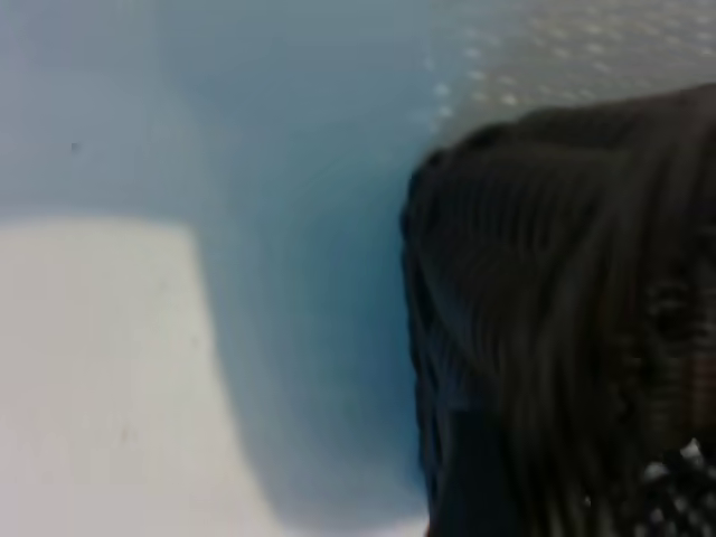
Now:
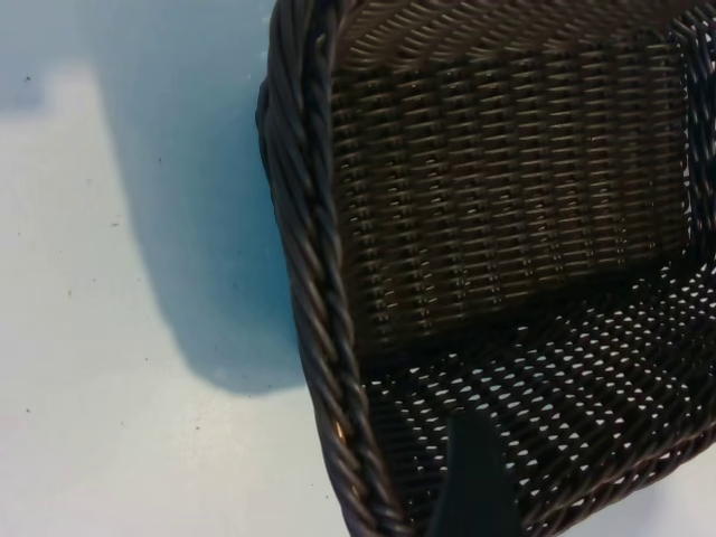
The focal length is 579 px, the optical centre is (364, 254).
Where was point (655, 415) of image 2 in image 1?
out of view
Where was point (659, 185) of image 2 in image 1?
out of view
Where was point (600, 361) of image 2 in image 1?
out of view
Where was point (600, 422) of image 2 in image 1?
out of view
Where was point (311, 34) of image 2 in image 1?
moved
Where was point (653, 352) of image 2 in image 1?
out of view
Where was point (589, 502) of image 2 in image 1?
out of view
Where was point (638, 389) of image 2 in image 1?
out of view
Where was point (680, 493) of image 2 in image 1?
out of view
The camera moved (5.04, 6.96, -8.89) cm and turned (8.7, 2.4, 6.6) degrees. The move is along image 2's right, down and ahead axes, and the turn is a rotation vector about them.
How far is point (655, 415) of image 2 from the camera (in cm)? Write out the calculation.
Same point in image 1: out of view, so can't triangulate
Depth ≈ 19.6 cm
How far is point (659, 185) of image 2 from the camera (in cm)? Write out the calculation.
Same point in image 1: out of view, so can't triangulate
Depth ≈ 25.0 cm
